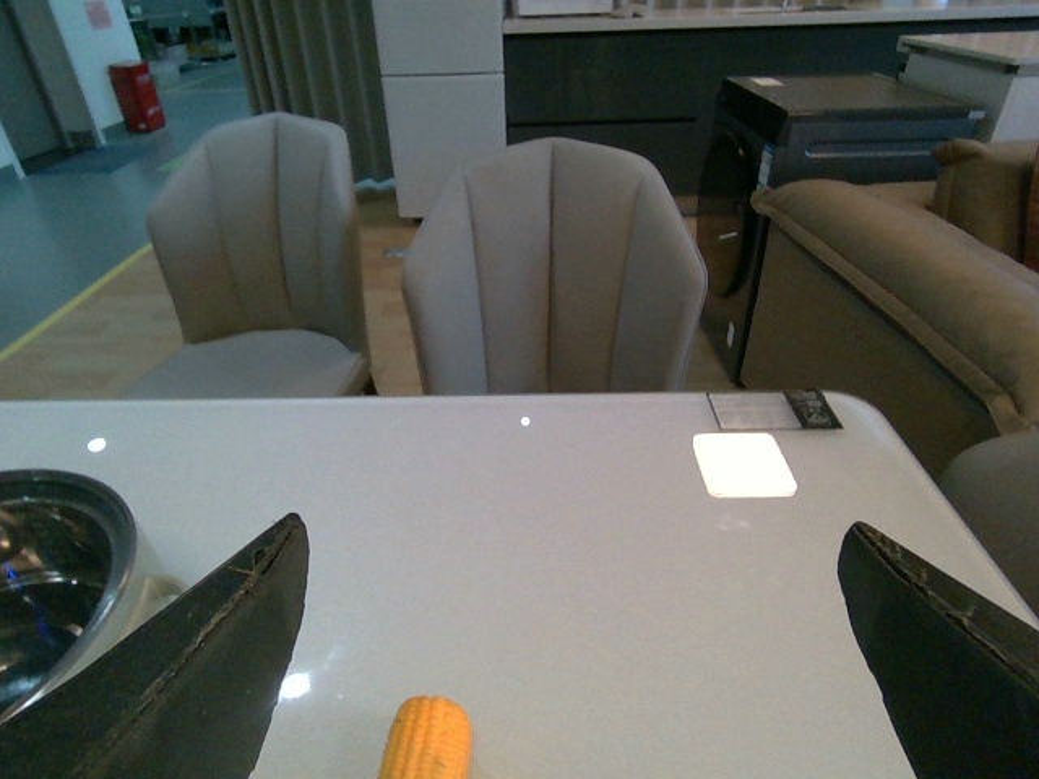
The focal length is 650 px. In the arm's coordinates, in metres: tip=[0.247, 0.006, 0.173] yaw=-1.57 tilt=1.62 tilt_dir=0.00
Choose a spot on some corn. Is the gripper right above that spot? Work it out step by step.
Corn: at (426, 739)
Going straight down, the gripper lands: below the image
Error right in the image ≈ -0.071 m
Error up in the image ≈ 0.161 m
Image right, in the arm's axes = (cos(yaw), sin(yaw)) = (cos(-1.57), sin(-1.57)) = (0.001, -1.000)
Image up, in the arm's axes = (-sin(yaw), cos(yaw)) = (1.000, 0.001)
Move = error right × image right + error up × image up = -0.071 × (0.001, -1.000) + 0.161 × (1.000, 0.001) = (0.161, 0.071) m
New position = tip + move = (0.247, 0.006) + (0.161, 0.071) = (0.408, 0.077) m
Distance to move = √(0.161² + 0.071²) = 0.176 m
Lined up (within 0.02 m)? 0.176 ≥ 0.02, so no
